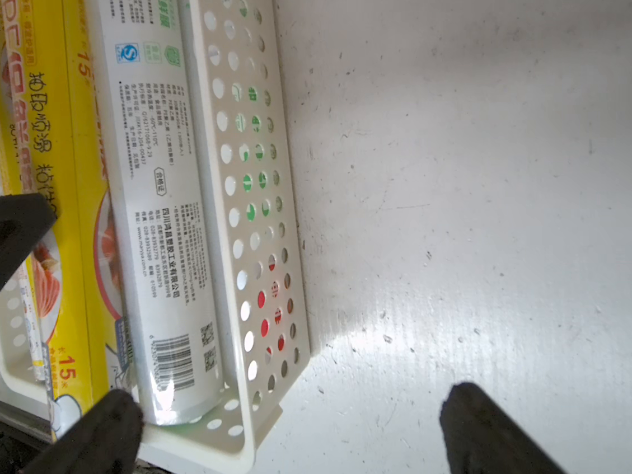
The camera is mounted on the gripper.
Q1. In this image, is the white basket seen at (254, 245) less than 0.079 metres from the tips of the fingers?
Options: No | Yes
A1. No

